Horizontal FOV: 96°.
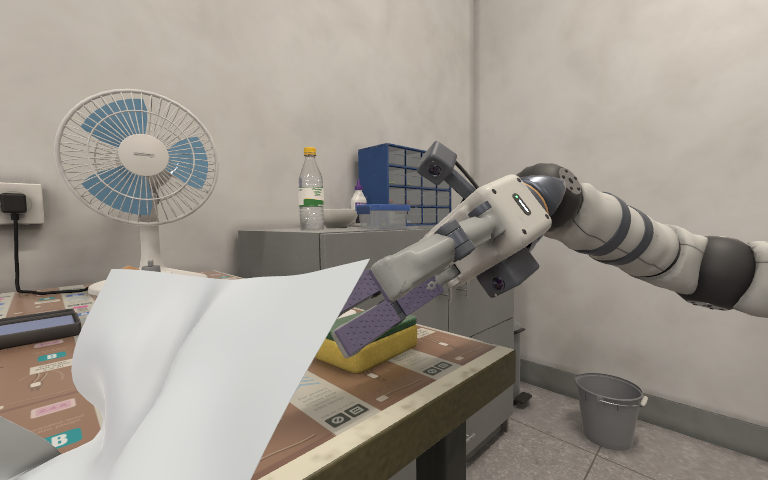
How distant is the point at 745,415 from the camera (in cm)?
126.8

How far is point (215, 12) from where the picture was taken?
1.00 m

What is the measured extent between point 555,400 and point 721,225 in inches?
39.32

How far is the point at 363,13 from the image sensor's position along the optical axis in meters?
1.39

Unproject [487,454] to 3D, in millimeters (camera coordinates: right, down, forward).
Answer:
(384, 796, 1288)

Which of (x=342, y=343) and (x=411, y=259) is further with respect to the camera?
(x=342, y=343)

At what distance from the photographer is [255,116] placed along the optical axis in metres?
1.09

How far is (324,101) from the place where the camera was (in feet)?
4.17

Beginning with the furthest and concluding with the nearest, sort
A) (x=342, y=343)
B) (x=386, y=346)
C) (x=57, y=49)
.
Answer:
1. (x=57, y=49)
2. (x=386, y=346)
3. (x=342, y=343)

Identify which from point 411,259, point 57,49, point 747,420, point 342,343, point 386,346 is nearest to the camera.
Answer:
point 411,259

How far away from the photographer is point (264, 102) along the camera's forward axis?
111.3 centimetres

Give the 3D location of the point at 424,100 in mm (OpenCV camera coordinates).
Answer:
(195, -673, 1674)

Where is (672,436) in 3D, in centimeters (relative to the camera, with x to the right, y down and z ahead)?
(114.3, 77.9, 137.6)

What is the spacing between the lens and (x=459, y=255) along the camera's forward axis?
184 mm

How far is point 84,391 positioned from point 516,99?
6.589 ft

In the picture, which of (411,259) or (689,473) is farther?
(689,473)

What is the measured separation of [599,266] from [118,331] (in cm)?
179.8

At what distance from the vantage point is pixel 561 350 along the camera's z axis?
1712 millimetres

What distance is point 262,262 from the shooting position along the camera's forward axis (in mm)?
945

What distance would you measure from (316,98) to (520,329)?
4.347 ft

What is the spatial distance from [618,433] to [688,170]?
103.4cm

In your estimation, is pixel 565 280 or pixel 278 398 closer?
pixel 278 398

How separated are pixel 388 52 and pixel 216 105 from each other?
0.81m
